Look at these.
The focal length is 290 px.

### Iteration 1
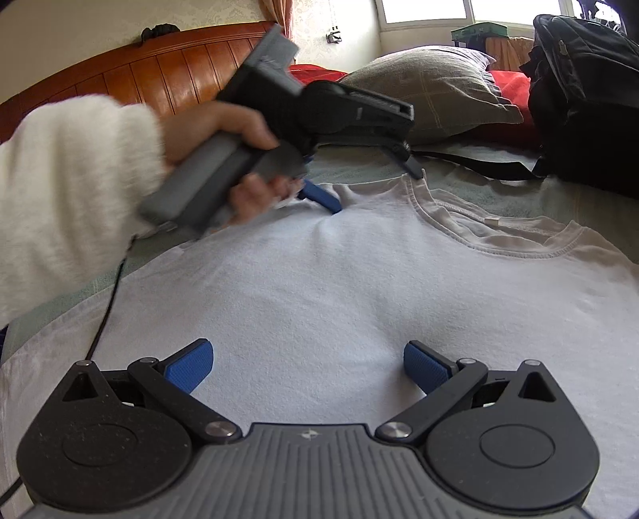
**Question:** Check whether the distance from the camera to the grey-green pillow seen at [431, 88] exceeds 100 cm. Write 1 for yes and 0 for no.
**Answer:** 0

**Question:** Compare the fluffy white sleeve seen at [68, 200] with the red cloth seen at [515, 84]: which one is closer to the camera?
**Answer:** The fluffy white sleeve.


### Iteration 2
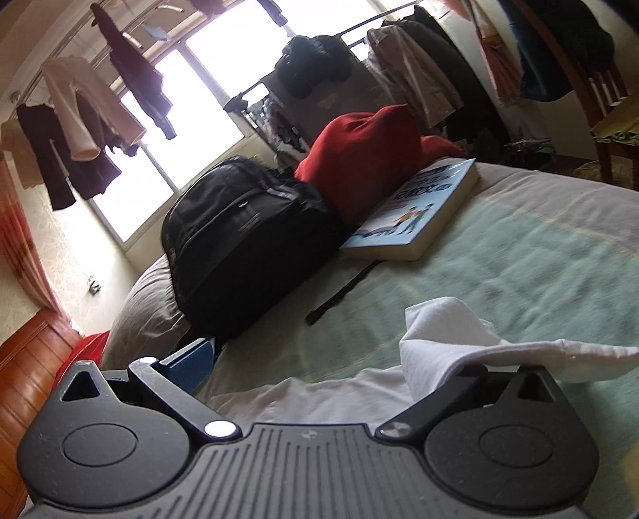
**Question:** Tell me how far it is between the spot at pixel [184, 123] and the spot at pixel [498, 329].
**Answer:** About 260.9 cm.

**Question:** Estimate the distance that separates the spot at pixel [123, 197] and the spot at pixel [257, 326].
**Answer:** About 250.3 cm.

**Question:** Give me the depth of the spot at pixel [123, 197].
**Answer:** About 227.2 cm.

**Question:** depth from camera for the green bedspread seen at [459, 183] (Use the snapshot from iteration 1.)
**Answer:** About 30.5 cm.

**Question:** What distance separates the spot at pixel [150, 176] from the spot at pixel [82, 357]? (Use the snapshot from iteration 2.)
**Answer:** About 179.2 cm.

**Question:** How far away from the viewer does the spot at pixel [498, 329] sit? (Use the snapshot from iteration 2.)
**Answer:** About 21.0 cm.

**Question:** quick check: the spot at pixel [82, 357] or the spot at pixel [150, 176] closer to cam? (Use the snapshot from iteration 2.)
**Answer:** The spot at pixel [82, 357].

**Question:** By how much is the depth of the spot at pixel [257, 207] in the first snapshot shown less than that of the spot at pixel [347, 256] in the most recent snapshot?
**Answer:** 35.4 cm.

